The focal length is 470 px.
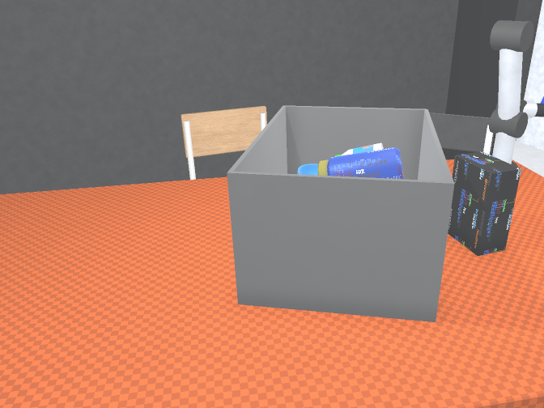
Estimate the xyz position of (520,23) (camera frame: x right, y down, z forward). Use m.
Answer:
(0.527, -0.383, 0.963)

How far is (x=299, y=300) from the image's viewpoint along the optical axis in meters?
0.71

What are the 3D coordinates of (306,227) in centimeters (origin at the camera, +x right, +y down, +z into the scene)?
(4.8, 3.2, 65.5)

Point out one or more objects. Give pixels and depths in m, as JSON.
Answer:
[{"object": "box", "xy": [482, 201], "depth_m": 0.796}]

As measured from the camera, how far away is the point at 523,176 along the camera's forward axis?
1164 millimetres

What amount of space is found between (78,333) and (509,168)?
0.73 m

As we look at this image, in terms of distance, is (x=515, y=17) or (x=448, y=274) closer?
(x=448, y=274)

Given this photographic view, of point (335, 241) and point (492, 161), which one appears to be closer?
point (335, 241)

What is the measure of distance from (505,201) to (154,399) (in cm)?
64.0

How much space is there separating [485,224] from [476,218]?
2.0 centimetres

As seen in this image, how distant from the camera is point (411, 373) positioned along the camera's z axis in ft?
1.93

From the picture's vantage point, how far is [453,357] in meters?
0.61

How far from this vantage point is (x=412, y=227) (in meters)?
0.62

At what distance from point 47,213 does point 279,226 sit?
25.70 inches

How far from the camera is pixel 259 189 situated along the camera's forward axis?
64.5cm

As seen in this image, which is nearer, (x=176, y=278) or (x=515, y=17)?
(x=176, y=278)

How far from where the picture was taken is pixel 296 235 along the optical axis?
66.3 centimetres

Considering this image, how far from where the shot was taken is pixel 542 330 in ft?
2.12
